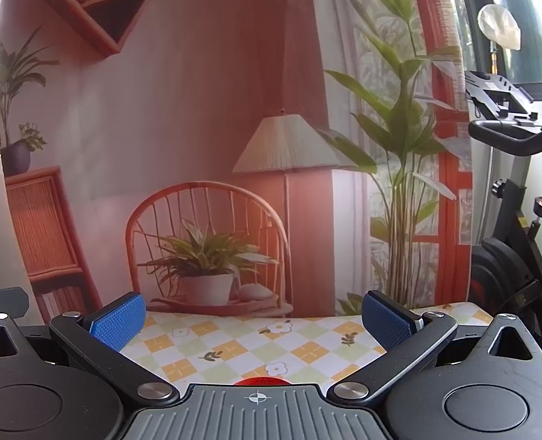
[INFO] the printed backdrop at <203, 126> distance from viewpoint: 72.9 centimetres
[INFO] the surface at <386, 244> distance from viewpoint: 83.3 centimetres
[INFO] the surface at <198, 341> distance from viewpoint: 69.1 centimetres
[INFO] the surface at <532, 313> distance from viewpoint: 67.3 centimetres
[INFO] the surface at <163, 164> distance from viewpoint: 74.8 centimetres
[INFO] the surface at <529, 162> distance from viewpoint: 67.3 centimetres
